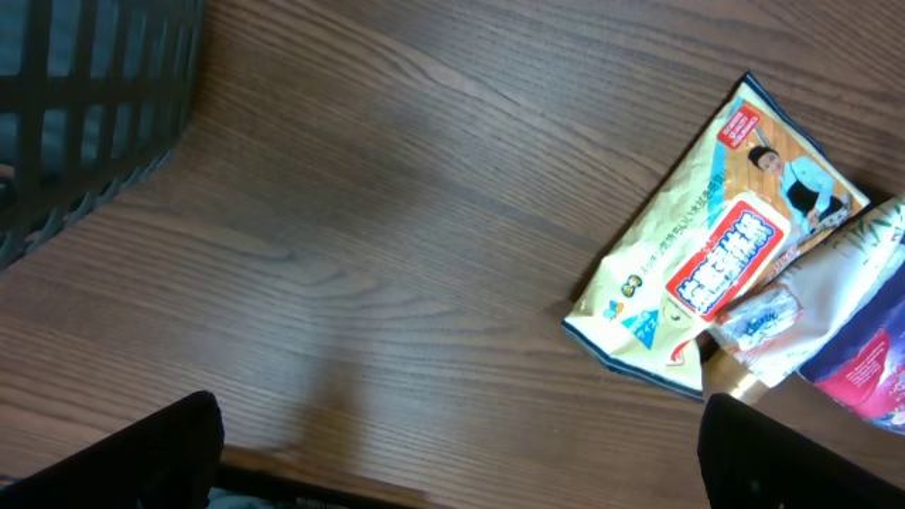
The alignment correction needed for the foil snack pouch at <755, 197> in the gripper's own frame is 21.7 cm to the right and 3.5 cm down.
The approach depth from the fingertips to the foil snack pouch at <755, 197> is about 24.4 cm.
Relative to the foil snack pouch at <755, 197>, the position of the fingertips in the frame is lower.
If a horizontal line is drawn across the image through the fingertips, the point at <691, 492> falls below it.
